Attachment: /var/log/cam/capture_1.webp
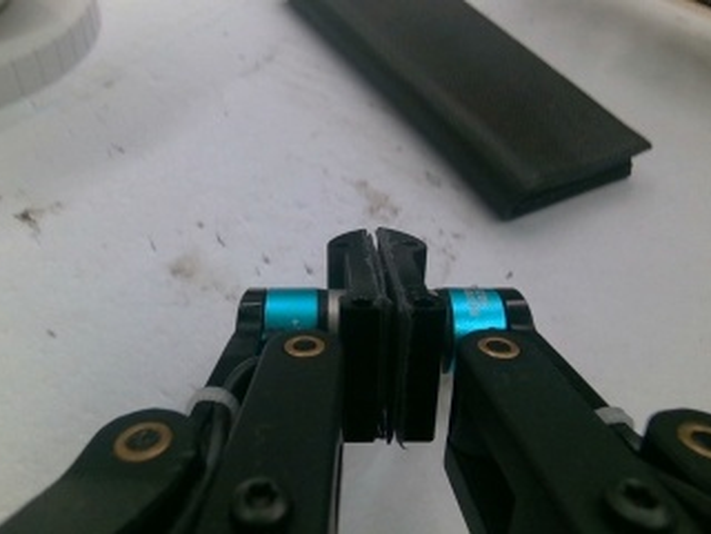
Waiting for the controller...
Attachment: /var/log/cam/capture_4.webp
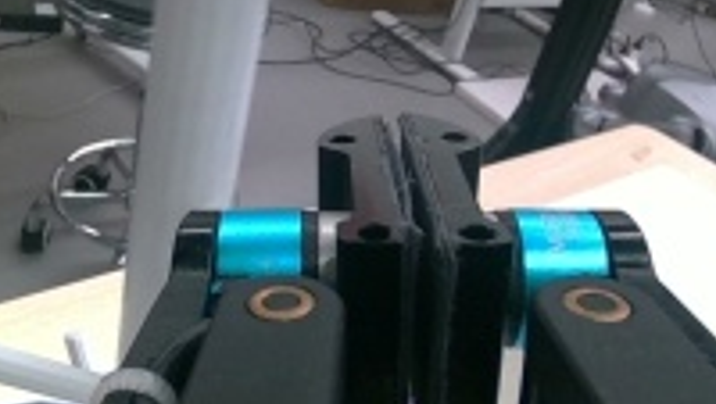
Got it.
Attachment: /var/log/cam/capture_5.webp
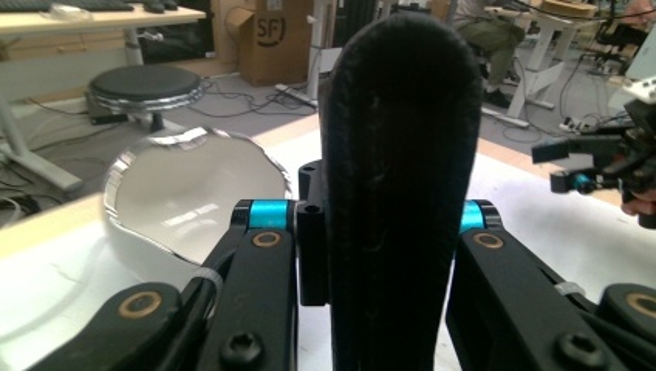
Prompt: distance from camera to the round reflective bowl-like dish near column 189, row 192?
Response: 30.1 centimetres

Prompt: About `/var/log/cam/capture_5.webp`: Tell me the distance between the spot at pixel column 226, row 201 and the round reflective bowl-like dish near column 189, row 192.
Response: 3.3 centimetres

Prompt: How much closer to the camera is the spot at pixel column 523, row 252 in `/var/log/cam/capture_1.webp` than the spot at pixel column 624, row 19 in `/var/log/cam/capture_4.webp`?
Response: 318.2 centimetres

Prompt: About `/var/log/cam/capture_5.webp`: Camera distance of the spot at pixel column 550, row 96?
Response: 302.6 centimetres

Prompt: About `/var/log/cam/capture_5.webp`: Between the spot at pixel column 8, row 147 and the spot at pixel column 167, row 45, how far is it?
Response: 136.6 centimetres

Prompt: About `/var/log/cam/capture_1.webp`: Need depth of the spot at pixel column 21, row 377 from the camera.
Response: 11.4 centimetres

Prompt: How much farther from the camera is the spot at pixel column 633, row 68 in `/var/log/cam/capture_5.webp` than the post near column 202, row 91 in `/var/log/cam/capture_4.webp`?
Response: 336.4 centimetres

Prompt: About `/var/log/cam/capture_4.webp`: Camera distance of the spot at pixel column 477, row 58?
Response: 259.0 centimetres

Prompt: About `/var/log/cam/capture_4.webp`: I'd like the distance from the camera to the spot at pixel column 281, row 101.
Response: 205.0 centimetres

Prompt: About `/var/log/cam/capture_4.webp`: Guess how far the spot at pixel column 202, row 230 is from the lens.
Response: 9.1 centimetres

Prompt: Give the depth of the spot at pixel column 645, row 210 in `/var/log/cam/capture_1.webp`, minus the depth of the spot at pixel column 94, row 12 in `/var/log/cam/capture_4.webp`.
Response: -79.2 centimetres

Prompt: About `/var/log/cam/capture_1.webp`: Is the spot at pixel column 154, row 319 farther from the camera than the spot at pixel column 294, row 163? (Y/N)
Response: N

